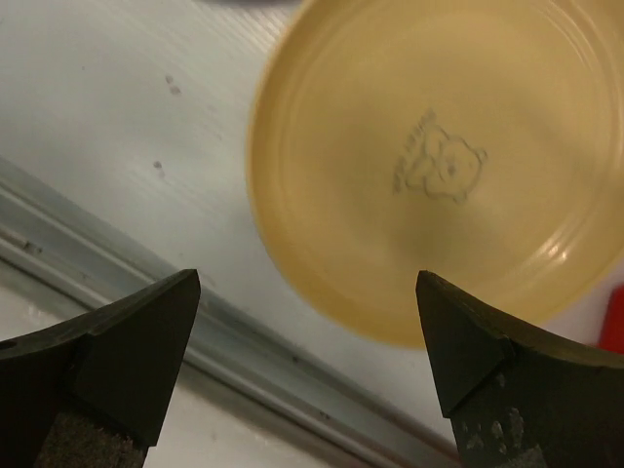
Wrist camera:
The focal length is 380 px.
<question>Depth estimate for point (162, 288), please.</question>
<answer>Approximately 12.0 cm.</answer>
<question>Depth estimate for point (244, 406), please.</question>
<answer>Approximately 25.9 cm.</answer>
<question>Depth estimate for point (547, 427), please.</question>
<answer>Approximately 6.4 cm.</answer>
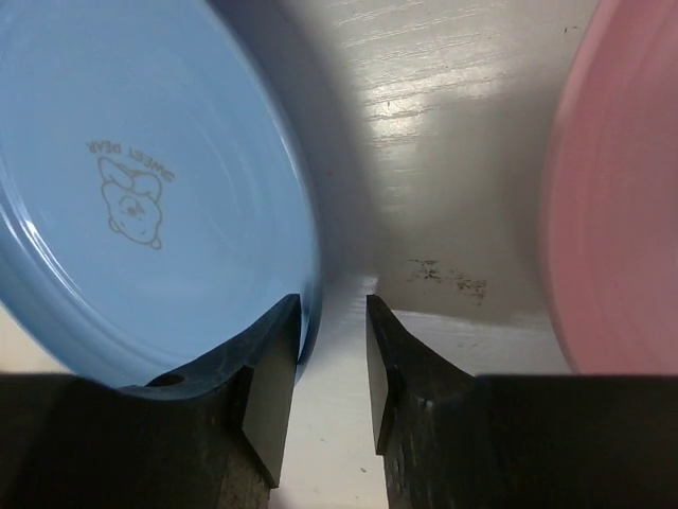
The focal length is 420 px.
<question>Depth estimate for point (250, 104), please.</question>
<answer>Approximately 13.1 cm.</answer>
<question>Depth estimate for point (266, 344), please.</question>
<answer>Approximately 9.6 cm.</answer>
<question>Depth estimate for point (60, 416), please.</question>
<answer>Approximately 3.2 cm.</answer>
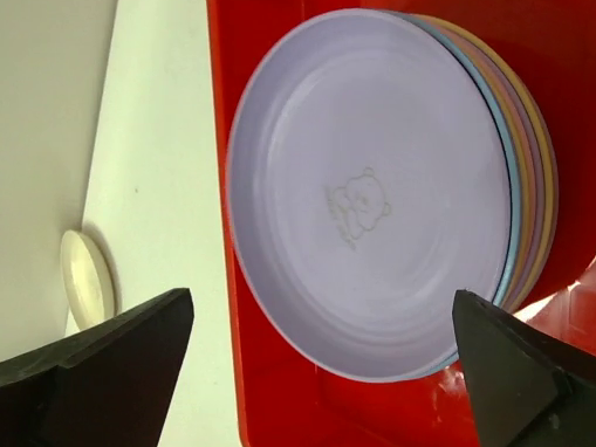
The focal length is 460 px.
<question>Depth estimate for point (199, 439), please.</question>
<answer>Approximately 62.1 cm.</answer>
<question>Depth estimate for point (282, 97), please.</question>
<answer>Approximately 27.8 cm.</answer>
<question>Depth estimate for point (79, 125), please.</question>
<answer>Approximately 69.7 cm.</answer>
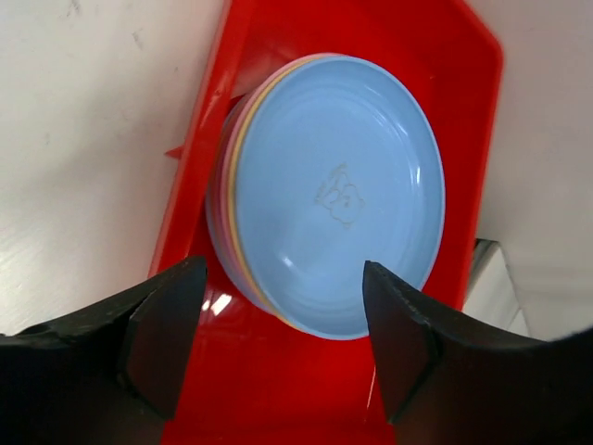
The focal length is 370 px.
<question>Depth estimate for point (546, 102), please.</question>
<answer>Approximately 38.6 cm.</answer>
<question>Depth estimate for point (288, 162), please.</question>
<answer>Approximately 23.9 cm.</answer>
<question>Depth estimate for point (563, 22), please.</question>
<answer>Approximately 33.6 cm.</answer>
